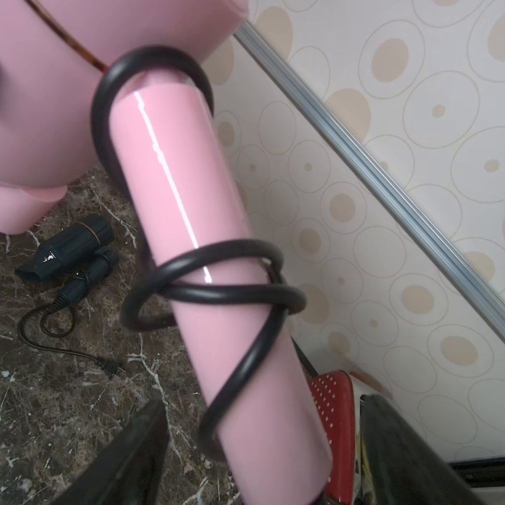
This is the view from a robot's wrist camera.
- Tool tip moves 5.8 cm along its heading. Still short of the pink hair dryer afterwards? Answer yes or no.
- No.
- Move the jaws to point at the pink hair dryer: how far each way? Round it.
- Before approaching the pink hair dryer, the arm must first move 8 cm left and 9 cm up.
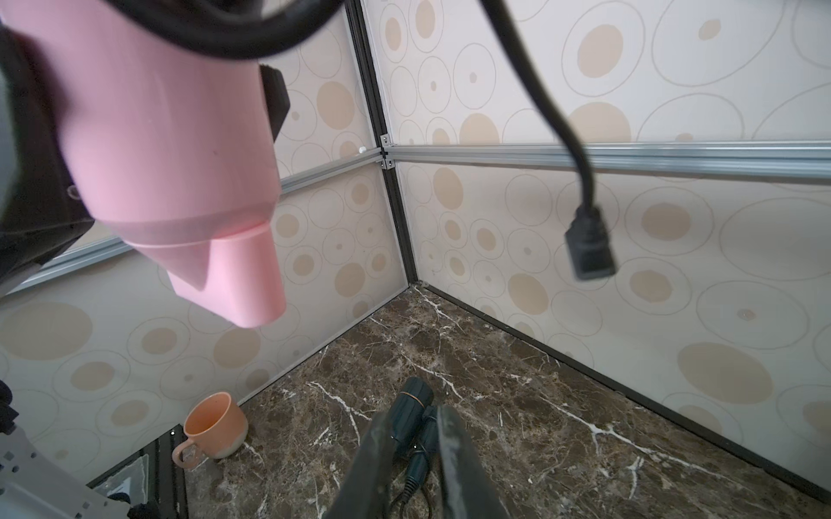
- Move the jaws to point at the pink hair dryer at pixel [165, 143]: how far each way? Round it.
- Before approaching the pink hair dryer, the arm must first move 8 cm left and 8 cm up.
